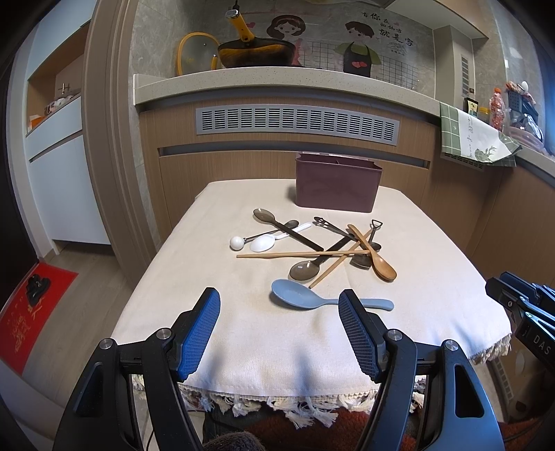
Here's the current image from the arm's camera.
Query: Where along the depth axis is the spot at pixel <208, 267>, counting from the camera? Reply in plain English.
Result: About 29.4 centimeters from the camera.
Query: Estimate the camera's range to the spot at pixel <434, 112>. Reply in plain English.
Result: Approximately 44.3 centimeters.
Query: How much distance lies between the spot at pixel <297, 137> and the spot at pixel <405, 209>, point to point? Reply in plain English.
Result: It's about 34.8 centimeters.
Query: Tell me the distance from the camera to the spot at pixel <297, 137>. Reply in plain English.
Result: Roughly 54.3 centimeters from the viewpoint.
